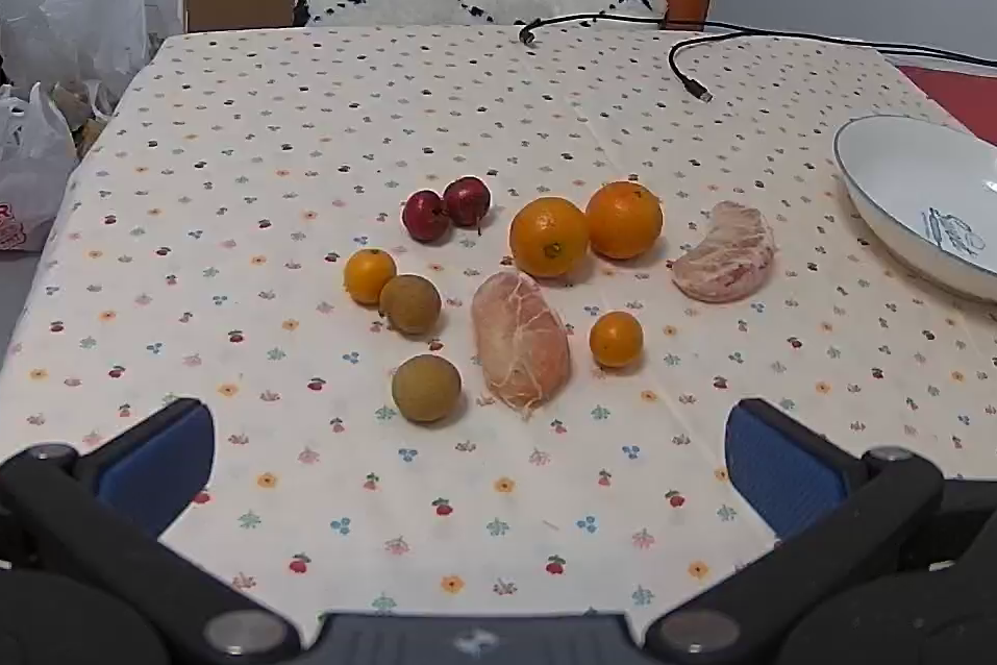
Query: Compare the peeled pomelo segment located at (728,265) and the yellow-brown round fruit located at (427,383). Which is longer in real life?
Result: the peeled pomelo segment
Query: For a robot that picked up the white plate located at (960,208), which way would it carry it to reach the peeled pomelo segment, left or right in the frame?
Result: left
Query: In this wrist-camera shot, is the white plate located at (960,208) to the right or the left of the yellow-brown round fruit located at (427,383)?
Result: right
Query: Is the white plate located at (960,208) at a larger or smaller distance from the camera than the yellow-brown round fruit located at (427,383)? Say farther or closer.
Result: farther
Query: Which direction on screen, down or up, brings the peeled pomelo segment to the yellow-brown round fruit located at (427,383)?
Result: down
